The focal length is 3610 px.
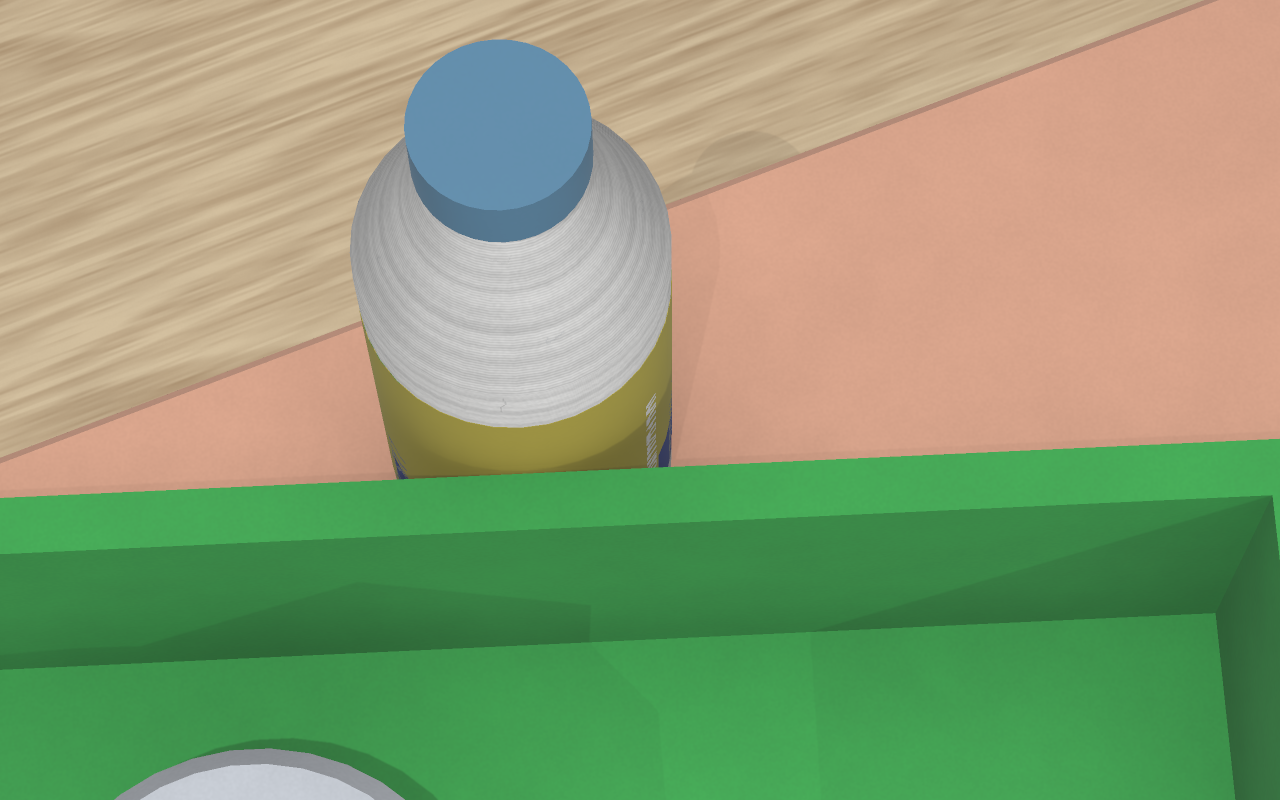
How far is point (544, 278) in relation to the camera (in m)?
0.595

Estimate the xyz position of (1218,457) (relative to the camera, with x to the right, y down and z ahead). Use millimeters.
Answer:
(104, 10, 648)

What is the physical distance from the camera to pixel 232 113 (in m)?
1.568

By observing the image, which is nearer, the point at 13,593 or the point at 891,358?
the point at 13,593

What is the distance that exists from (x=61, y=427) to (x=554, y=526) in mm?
903

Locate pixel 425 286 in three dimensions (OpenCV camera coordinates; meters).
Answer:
(-0.036, -0.019, 0.602)

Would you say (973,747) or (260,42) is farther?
(260,42)

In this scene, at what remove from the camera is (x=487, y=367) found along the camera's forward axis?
609 millimetres

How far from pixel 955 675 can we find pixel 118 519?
6.73 inches

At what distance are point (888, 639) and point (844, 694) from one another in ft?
0.047

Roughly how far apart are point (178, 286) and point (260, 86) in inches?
3.90

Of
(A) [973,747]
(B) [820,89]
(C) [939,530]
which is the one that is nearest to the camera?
(C) [939,530]

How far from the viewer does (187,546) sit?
2.115 feet

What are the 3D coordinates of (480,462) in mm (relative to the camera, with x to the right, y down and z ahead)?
(-29, 11, 647)

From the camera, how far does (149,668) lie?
0.711 meters

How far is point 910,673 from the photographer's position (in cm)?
71.0

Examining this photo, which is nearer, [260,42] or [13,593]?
[13,593]

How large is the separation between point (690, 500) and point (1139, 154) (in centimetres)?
15.7

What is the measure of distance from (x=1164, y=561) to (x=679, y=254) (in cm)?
12.6

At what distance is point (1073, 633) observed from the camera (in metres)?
0.712

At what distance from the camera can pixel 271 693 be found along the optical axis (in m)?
0.709

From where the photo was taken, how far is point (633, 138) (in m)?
1.563

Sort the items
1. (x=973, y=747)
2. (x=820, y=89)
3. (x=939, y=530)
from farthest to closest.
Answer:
(x=820, y=89)
(x=973, y=747)
(x=939, y=530)
